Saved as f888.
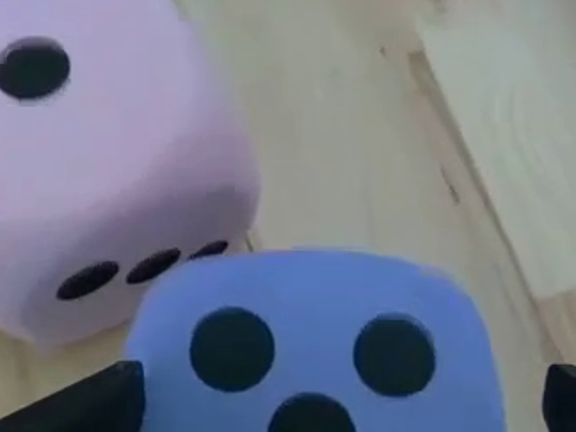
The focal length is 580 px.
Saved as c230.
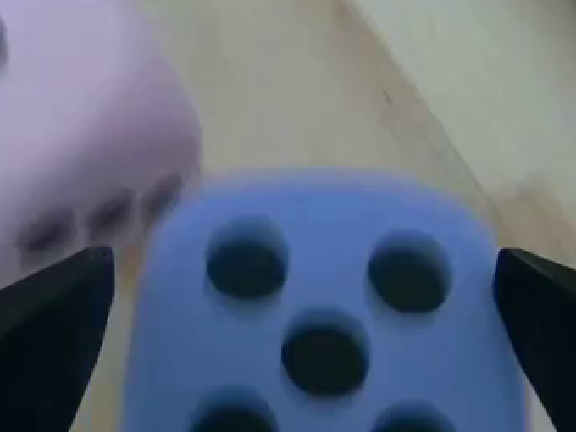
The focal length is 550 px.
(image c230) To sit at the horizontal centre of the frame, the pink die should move right.
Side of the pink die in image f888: left.
